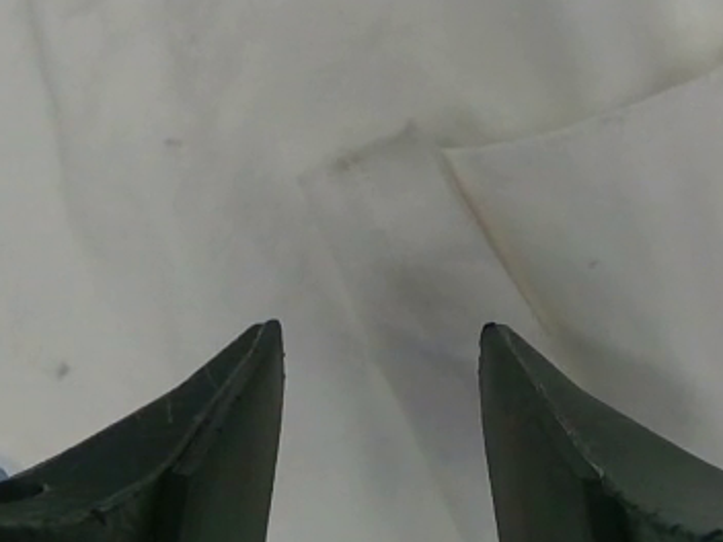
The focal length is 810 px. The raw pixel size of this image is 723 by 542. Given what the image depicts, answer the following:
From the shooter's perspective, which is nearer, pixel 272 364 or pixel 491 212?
pixel 272 364

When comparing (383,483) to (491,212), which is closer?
(491,212)

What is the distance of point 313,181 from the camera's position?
0.609ft

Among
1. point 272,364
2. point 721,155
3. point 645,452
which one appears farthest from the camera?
point 721,155

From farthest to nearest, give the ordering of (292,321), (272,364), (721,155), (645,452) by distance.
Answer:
(292,321) → (721,155) → (272,364) → (645,452)

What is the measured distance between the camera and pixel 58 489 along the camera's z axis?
7.5 cm

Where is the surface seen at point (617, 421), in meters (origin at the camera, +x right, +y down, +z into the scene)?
(0.031, 0.018, 0.096)

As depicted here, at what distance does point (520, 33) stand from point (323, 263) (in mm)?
68

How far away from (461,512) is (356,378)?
0.04 m

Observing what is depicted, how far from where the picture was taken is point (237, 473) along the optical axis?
4.16 inches

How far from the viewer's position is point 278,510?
8.36 inches

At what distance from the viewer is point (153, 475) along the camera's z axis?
0.262ft

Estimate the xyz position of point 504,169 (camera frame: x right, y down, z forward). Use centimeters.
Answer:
(3.1, -2.2, 17.5)

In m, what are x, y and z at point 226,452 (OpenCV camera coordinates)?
(-0.016, 0.022, 0.099)

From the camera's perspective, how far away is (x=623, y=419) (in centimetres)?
9.7

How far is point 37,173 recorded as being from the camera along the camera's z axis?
0.657ft

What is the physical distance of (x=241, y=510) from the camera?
4.31 inches

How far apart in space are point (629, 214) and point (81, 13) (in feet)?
0.43

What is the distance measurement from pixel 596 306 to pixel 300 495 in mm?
90

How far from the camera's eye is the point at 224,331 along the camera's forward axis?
0.20 meters

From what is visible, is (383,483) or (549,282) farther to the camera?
(383,483)

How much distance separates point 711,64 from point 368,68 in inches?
2.81

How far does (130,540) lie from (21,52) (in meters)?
0.16
